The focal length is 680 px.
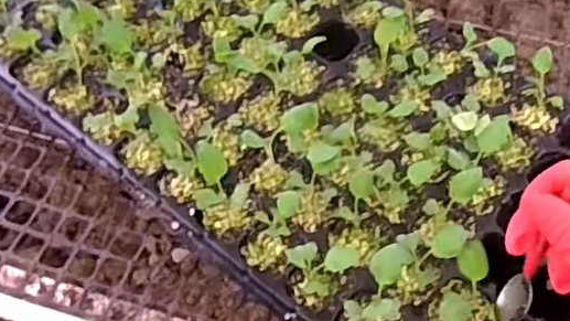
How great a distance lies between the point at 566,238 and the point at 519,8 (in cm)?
83.5

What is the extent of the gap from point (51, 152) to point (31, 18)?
0.121 meters

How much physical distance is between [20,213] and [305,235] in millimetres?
231

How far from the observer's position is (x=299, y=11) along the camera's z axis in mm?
575

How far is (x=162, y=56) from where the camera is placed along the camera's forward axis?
56.9 centimetres

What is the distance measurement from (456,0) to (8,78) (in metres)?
0.763

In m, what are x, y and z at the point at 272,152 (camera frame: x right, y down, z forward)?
(-0.008, -0.006, 0.512)

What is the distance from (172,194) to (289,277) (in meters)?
0.109

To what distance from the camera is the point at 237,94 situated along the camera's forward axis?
1.815ft

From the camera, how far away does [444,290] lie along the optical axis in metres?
0.449

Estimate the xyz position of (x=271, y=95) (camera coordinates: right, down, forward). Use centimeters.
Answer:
(-0.9, -5.2, 54.7)

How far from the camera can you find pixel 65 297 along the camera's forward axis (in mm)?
511

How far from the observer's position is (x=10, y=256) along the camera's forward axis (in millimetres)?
533

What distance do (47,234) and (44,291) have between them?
0.048 meters

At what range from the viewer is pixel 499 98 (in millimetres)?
525

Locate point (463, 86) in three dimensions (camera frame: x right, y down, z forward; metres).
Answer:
(0.144, -0.059, 0.535)

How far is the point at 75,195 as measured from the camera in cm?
56.0

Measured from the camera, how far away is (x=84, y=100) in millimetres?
559
